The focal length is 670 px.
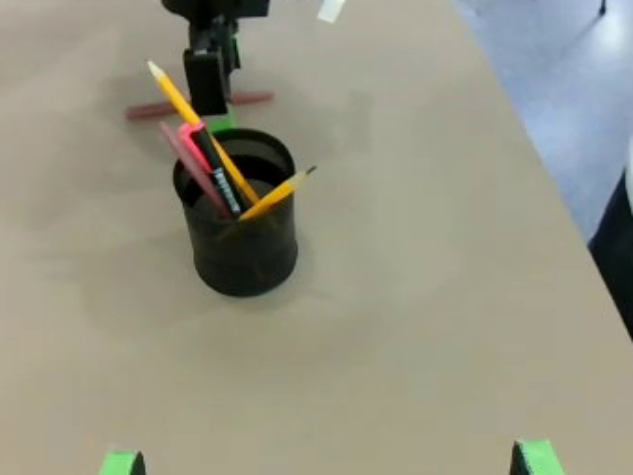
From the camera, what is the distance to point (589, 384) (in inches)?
18.45

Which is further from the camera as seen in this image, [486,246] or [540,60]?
[540,60]

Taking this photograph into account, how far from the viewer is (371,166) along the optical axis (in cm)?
58.4

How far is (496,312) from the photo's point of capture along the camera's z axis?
0.50m

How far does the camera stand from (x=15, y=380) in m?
0.47

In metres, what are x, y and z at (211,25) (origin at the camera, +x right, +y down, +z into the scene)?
(-0.082, -0.166, 0.508)

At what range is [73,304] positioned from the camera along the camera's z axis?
50.4cm

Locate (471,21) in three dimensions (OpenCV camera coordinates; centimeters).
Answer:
(53.6, -75.4, 223.6)

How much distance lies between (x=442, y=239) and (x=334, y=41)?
0.857 feet

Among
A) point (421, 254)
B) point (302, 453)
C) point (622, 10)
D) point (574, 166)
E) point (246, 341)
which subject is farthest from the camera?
point (622, 10)

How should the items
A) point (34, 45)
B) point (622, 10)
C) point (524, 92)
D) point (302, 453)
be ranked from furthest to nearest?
point (622, 10)
point (524, 92)
point (34, 45)
point (302, 453)

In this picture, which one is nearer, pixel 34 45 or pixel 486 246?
pixel 486 246

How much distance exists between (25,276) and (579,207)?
1.59 meters

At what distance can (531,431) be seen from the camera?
44.9 centimetres

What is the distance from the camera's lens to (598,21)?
2.28 meters

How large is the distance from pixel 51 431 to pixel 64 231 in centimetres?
17.5

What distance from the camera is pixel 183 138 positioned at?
451mm

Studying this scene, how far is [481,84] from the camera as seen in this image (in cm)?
64.7

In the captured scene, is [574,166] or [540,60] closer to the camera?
[574,166]

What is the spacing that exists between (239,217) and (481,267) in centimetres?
19.7

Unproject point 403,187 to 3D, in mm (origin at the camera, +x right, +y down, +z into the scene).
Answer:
(73, -43, 572)

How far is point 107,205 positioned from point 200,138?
5.83 inches

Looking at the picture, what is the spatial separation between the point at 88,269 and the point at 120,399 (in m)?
0.12
